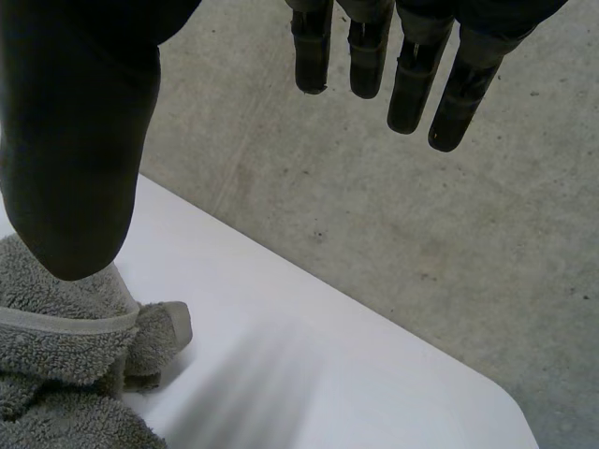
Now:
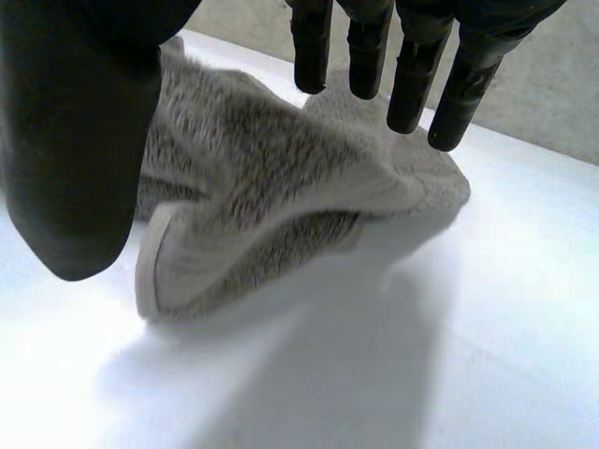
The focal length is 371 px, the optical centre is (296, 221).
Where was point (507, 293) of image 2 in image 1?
out of view
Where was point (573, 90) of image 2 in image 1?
[375, 258]
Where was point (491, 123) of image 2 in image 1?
[316, 270]
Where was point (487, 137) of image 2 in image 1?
[309, 287]
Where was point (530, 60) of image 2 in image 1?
[346, 228]
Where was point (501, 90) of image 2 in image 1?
[325, 246]
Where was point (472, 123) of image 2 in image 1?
[301, 267]
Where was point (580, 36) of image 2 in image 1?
[380, 220]
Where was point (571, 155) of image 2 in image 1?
[373, 308]
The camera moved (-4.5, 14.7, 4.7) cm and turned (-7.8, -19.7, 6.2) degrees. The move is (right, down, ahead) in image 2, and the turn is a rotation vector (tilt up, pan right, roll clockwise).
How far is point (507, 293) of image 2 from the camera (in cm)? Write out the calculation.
Same point in image 1: out of view, so can't triangulate
Depth ≈ 21.2 cm
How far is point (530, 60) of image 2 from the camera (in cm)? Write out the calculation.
Same point in image 1: (346, 228)
Lens distortion: small
Corrected for the turn = (346, 228) rotated by (7.8, 19.7, -6.2) degrees = (487, 161)
Disparity in y = 161 - 60 = 101 px
Pixels from centre = 161 - 221 = -60 px
Depth = (focal length · move down - pixels from centre · move ahead) / disparity = (371 · 14.7 - (-60) · 4.7) / 101 = (5453.7 - (-282)) / 101 = 5735.7 / 101 = 56.8 cm
